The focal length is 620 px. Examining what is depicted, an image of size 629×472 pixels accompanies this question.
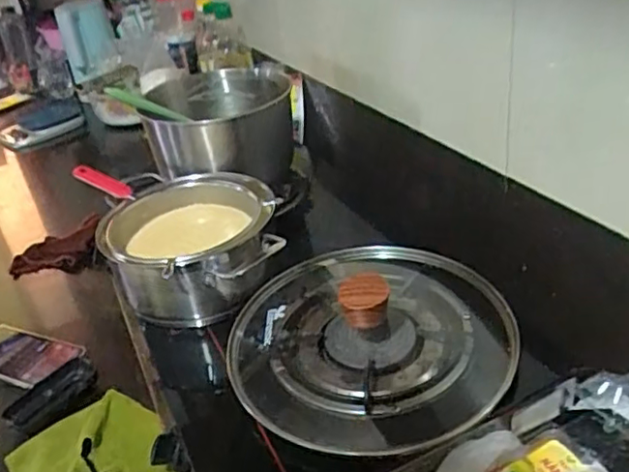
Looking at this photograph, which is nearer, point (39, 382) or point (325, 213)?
point (39, 382)

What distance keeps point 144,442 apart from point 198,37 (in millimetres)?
1078

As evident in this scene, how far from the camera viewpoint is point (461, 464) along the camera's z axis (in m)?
0.53

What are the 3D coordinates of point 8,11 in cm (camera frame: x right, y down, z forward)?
(-98.4, -72.3, 197.7)

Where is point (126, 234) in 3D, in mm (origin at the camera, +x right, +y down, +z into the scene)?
(-243, -2, 793)

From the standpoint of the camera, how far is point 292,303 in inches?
28.56

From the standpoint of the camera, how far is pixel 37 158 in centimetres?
222.7

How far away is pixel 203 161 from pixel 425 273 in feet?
1.12

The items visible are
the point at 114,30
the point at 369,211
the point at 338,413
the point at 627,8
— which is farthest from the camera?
the point at 114,30

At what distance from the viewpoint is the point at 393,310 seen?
67.0cm

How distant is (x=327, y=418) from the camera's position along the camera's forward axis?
56.2 centimetres

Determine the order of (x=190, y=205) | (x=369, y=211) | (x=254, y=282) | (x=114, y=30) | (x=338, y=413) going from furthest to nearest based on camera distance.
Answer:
(x=114, y=30) → (x=369, y=211) → (x=190, y=205) → (x=254, y=282) → (x=338, y=413)

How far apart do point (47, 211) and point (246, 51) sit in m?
1.38

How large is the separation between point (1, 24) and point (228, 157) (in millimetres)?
1557

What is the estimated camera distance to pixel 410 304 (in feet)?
2.25

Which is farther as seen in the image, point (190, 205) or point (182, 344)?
point (190, 205)

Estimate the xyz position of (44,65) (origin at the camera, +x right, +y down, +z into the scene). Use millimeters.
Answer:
(-847, -535, 1927)

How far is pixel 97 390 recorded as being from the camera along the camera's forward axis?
763 millimetres

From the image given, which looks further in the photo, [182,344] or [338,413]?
[182,344]

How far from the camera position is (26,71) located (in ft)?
6.45

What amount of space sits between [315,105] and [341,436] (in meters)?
0.77

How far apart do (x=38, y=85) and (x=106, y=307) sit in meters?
1.28

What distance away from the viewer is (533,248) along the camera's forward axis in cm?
67.9
